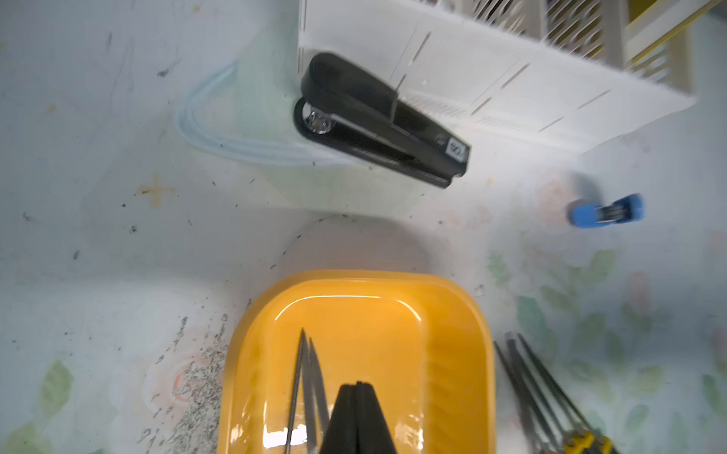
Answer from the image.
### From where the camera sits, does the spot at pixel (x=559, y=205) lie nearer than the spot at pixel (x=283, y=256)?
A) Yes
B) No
B

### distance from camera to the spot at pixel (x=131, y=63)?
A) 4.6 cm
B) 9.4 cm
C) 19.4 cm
C

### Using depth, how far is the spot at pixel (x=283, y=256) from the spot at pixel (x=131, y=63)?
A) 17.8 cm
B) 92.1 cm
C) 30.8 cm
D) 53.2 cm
A

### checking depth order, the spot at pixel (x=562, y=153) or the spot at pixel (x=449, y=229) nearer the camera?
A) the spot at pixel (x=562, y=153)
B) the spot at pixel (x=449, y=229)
B

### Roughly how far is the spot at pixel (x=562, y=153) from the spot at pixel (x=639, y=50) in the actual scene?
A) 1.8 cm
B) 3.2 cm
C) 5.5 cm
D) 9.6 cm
D

